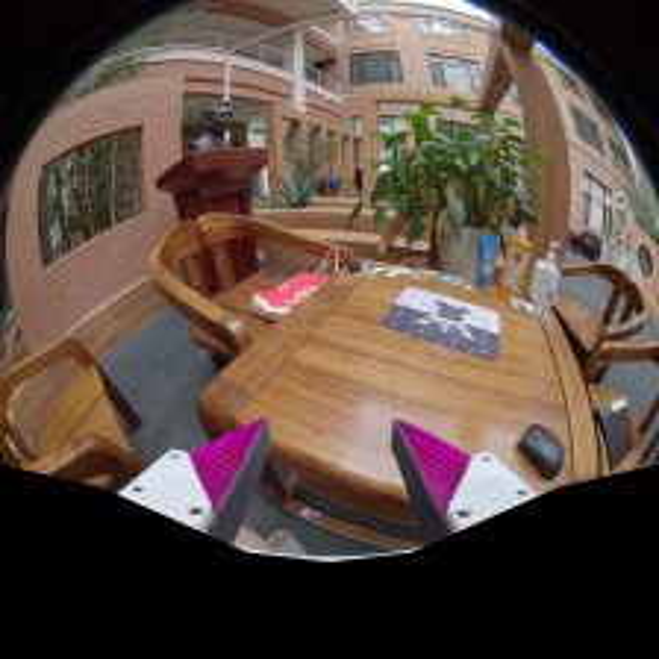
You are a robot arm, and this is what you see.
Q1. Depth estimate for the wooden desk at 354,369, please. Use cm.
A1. approx. 41.3 centimetres

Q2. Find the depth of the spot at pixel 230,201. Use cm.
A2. approx. 148.8 centimetres

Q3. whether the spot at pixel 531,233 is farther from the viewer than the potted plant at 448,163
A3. yes

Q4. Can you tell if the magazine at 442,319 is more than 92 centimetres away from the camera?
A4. no

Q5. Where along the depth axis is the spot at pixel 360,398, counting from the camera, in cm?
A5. approx. 36.2 centimetres

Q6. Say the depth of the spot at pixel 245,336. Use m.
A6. approx. 0.571 metres

